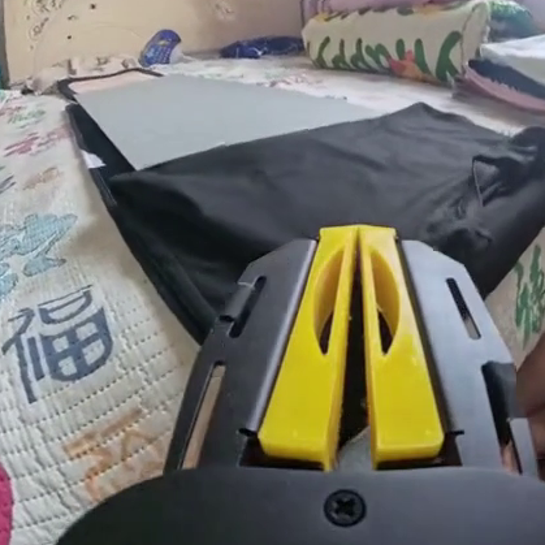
[request] Give the depth of pixel x=414, y=25 relative to the camera. Report lengths in cm.
[reply] Its depth is about 122.7 centimetres.
[request] How far is pixel x=515, y=102 from me, looking through this camera? Report lengths in cm.
[reply] I'd say 81.1 centimetres.
[request] Identify the one closer to the camera: pixel x=432, y=481 or pixel x=284, y=397.
[reply] Pixel x=432, y=481 is nearer the lens.
